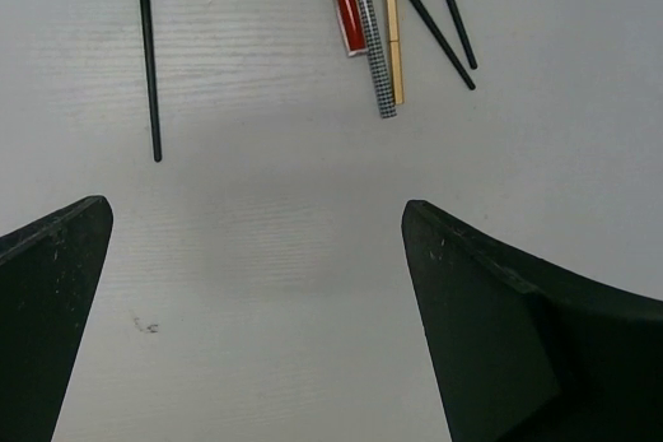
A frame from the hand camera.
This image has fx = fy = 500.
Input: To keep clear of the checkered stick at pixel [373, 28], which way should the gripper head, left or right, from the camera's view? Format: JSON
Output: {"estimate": "left"}
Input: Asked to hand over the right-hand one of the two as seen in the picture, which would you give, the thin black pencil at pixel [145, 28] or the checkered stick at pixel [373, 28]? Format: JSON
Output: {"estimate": "the checkered stick"}
